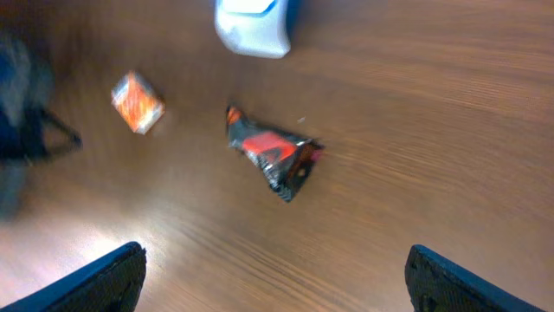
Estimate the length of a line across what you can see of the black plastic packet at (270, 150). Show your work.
Actual size: about 12.7 cm
Edge pixels: (227, 122), (308, 176)
Apparent size = sqrt((308 - 227)^2 + (176 - 122)^2) = 97 px
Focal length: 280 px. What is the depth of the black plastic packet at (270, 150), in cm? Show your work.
Distance = focal length * actual size / apparent size = 280 * 12.7 / 97 = 36.7 cm
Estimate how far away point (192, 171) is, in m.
0.410
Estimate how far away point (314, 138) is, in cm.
35.4
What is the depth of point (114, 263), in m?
0.078
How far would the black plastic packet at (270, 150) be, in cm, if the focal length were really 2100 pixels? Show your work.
Distance = focal length * actual size / apparent size = 2100 * 12.7 / 97 = 274.9 cm
